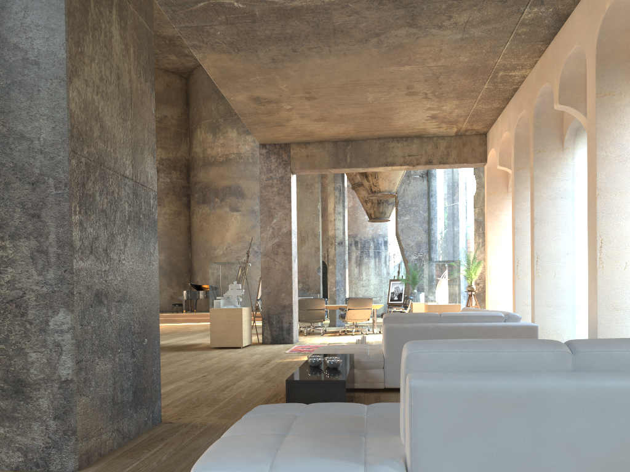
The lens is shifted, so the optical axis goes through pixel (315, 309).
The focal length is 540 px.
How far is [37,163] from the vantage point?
2.74 m

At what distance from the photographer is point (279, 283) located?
10.4m

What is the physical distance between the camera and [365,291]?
929 inches

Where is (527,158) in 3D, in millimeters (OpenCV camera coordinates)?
(3173, -2253, 8072)

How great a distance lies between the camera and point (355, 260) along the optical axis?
77.4ft

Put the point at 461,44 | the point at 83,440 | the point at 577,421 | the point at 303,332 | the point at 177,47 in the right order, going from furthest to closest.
the point at 177,47 → the point at 303,332 → the point at 461,44 → the point at 83,440 → the point at 577,421

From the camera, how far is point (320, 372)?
3.61 metres

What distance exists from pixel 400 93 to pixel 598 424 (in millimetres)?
7252

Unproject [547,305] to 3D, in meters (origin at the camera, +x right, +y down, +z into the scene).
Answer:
(3.08, -0.05, 7.16)

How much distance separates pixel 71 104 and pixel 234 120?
22.7 m

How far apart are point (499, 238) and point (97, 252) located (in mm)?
8472

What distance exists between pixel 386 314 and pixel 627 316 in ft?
7.60

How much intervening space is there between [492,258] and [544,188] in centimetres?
299

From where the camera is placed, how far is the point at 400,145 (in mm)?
10114

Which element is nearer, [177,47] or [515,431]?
[515,431]

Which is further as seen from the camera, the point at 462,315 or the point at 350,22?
the point at 350,22

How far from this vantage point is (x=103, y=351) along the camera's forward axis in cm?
303

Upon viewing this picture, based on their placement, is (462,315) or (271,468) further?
(462,315)

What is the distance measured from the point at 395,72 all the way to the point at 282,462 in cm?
667

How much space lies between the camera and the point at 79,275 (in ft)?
9.17

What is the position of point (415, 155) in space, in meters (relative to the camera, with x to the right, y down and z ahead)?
(1.88, -2.86, 10.08)

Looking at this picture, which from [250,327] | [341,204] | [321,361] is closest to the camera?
[321,361]

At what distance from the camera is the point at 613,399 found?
1563 mm
